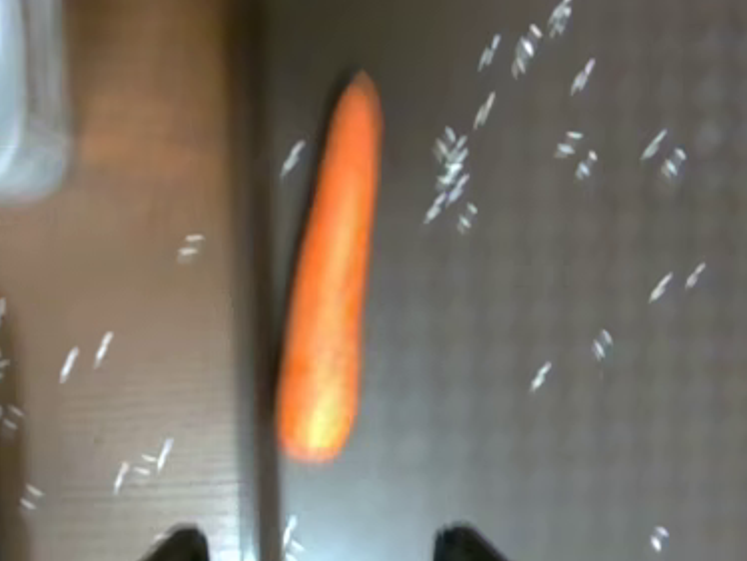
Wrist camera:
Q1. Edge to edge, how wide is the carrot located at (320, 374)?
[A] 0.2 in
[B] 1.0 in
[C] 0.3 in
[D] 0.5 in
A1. B

